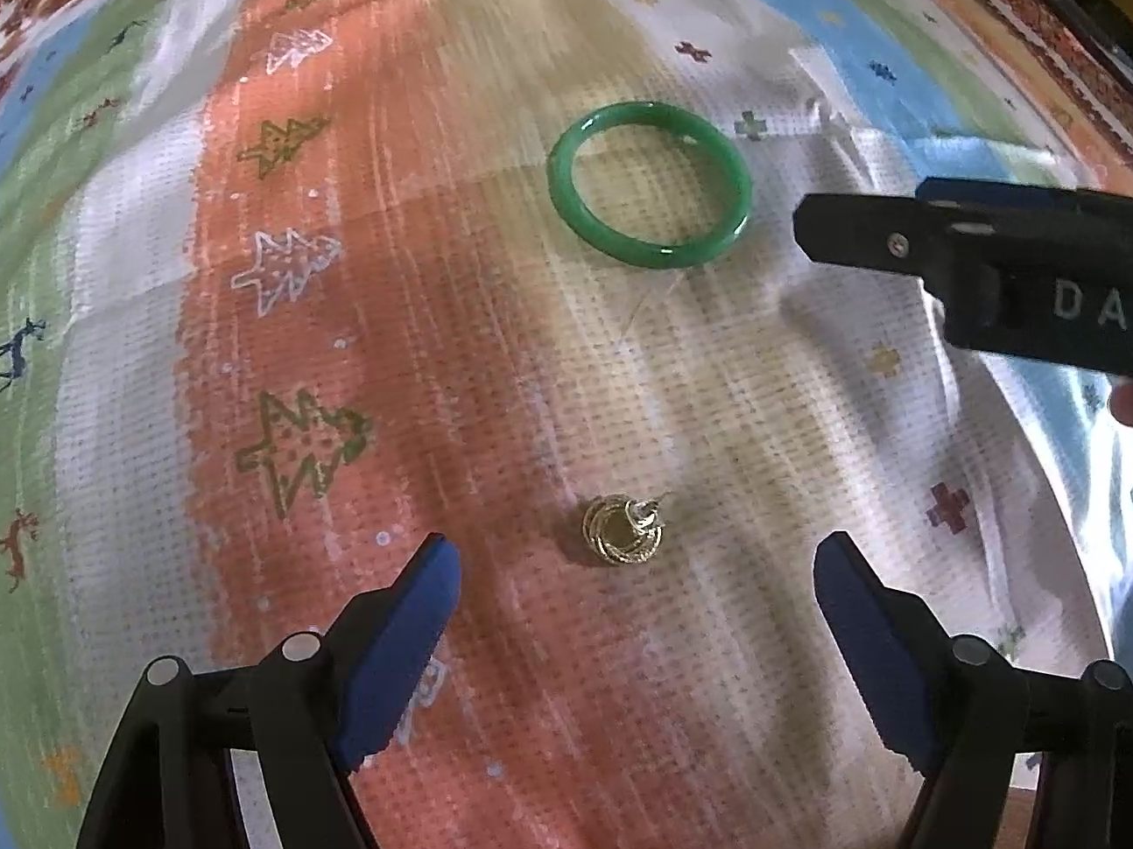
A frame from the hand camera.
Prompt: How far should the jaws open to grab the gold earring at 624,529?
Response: About 2.2 centimeters

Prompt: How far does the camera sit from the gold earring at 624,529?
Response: About 14.2 centimeters

